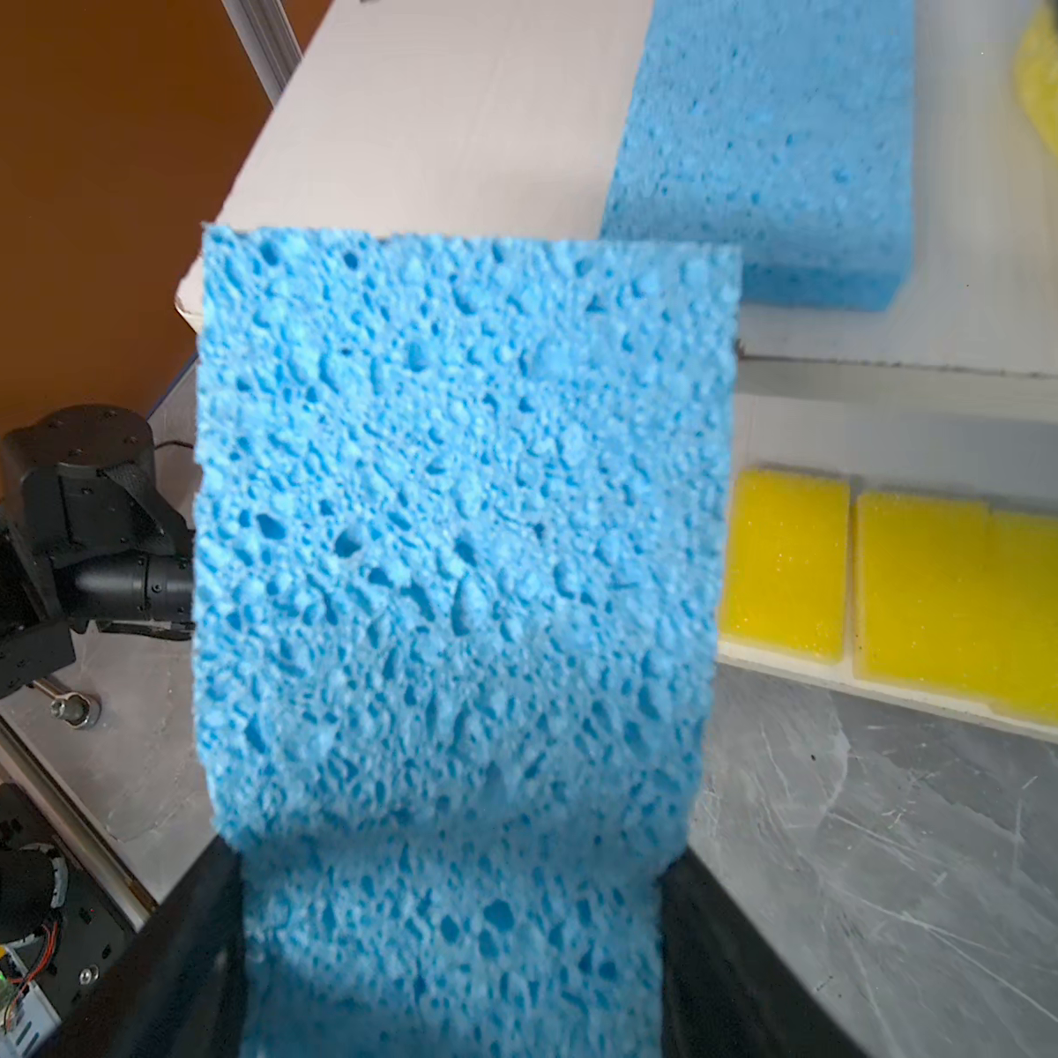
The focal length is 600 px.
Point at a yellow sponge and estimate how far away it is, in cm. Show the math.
Pixel: (786, 560)
Edges: (780, 647), (797, 475)
Span in the image = sqrt((797 - 780)^2 + (647 - 475)^2) = 173 px
True span ≈ 11.1 cm
Distance = focal length * true span / span in the image = 600 * 11.1 / 173 = 38.5 cm
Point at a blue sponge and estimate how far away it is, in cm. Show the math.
Pixel: (462, 450)
Edges: (197, 639), (713, 659)
Span in the image = sqrt((713 - 197)^2 + (659 - 639)^2) = 516 px
True span ≈ 7.2 cm
Distance = focal length * true span / span in the image = 600 * 7.2 / 516 = 8.4 cm
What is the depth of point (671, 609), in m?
0.083
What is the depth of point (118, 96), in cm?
59.7
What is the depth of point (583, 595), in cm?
8.3
